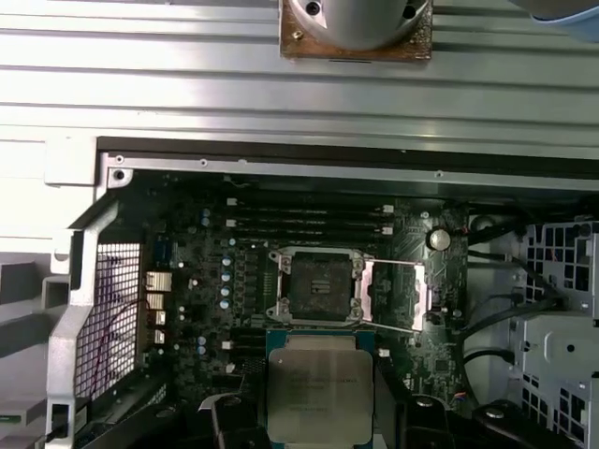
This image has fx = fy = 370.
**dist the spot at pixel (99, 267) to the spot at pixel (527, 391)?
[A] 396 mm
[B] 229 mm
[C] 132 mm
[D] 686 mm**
[A] 396 mm

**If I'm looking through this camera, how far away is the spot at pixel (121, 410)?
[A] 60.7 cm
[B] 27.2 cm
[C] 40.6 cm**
[B] 27.2 cm

